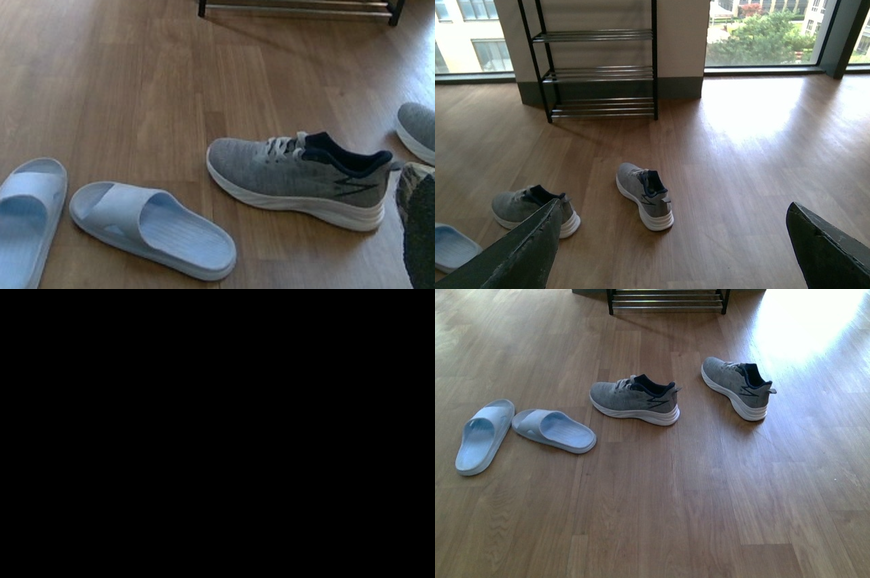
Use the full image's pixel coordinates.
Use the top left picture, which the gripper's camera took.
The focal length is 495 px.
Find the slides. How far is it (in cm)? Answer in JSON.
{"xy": [151, 230], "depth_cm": 66.1}
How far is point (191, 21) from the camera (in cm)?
121.0
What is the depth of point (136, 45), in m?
1.105
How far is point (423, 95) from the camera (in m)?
0.944
